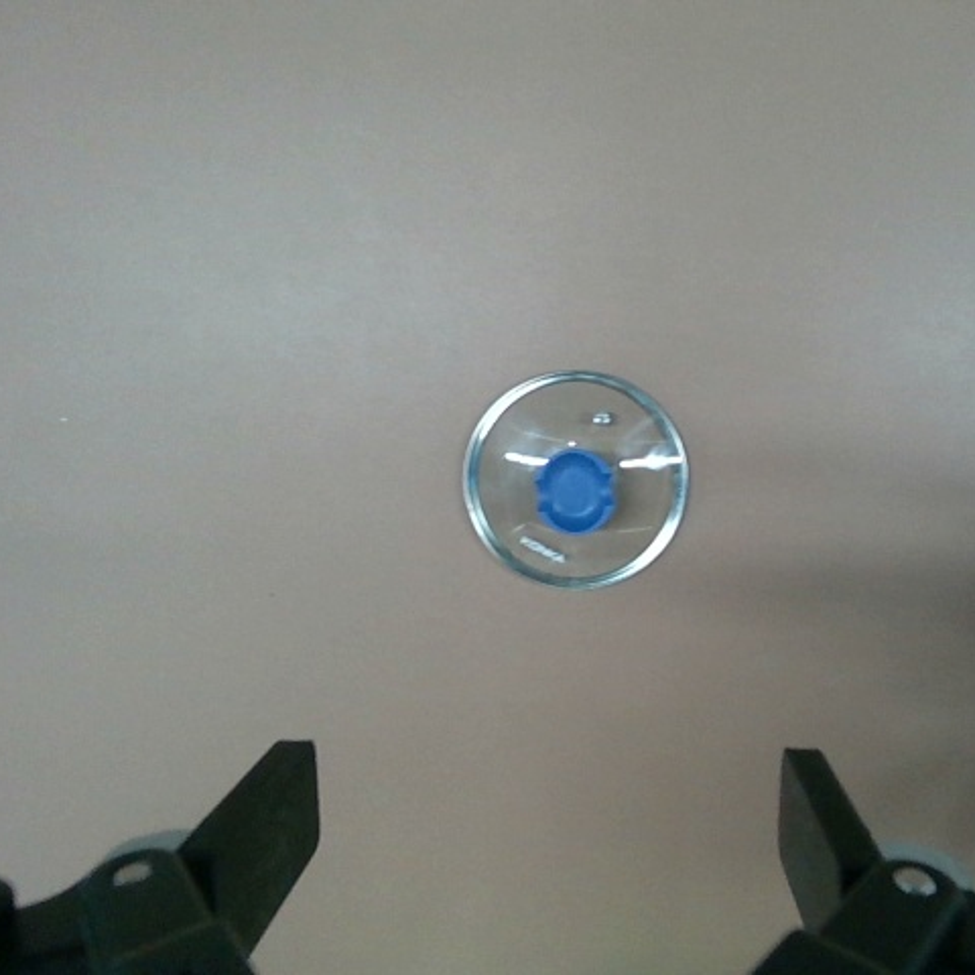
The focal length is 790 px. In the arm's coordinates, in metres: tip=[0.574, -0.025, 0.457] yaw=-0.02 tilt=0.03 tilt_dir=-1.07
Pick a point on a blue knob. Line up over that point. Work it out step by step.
Blue knob: pixel (577, 482)
Spot straight below the gripper: (576, 516)
Error right in the image ≈ 0.001 m
Error up in the image ≈ 0.025 m
Image right, in the arm's axes = (cos(yaw), sin(yaw)) = (cos(-0.02), sin(-0.02)) = (1.000, -0.020)
Image up, in the arm's axes = (-sin(yaw), cos(yaw)) = (0.020, 1.000)
Move = error right × image right + error up × image up = 0.001 × (1.000, -0.020) + 0.025 × (0.020, 1.000) = (0.002, 0.025) m
Goal = tip + move = (0.574, -0.025) + (0.002, 0.025) = (0.576, 0.000) m
Length of the move = √(0.002² + 0.025²) = 0.025 m
Lined up to begin with (within 0.02 m)? 0.025 ≥ 0.02, so no
